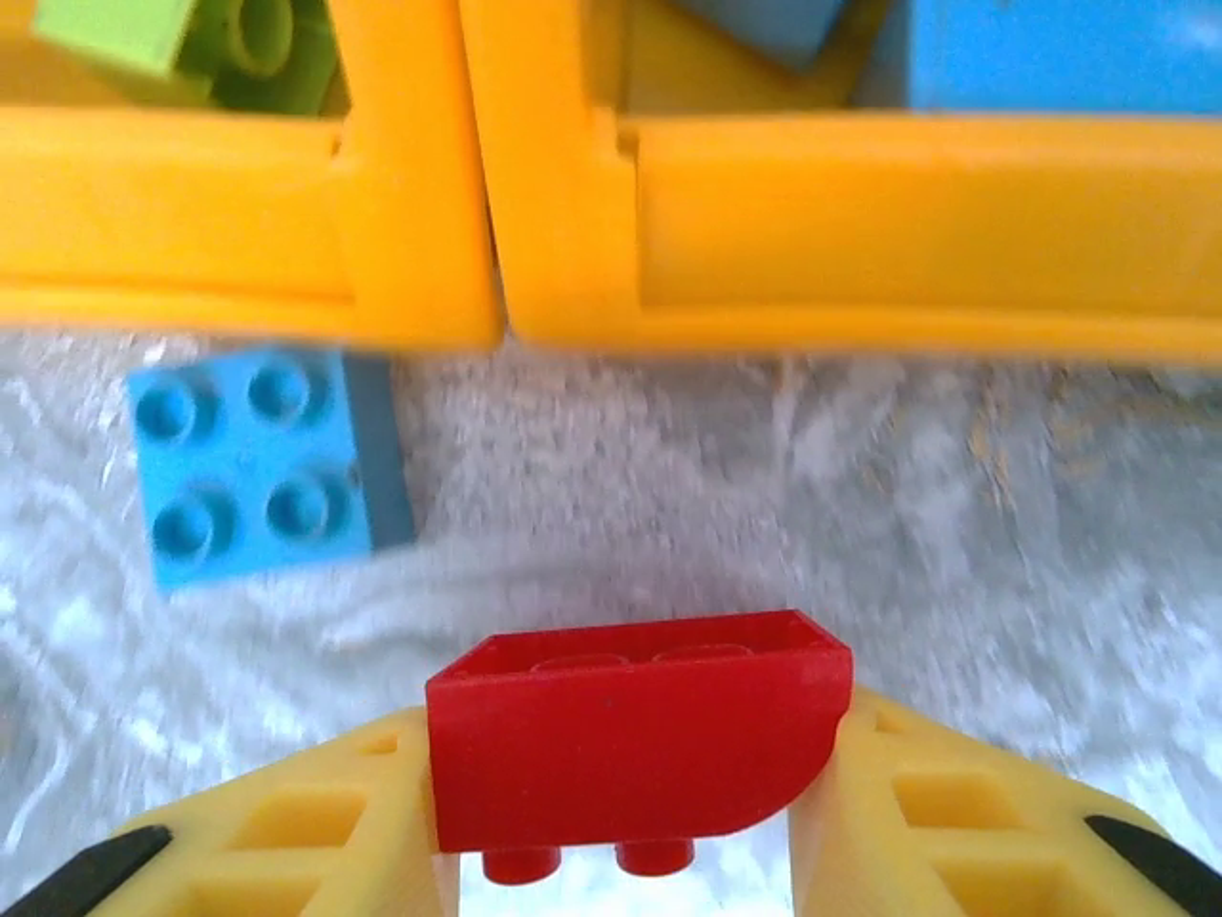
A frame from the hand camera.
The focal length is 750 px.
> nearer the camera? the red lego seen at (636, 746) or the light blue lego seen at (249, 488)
The red lego
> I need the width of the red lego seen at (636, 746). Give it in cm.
4.3 centimeters
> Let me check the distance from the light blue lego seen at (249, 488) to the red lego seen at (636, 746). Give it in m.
0.063 meters
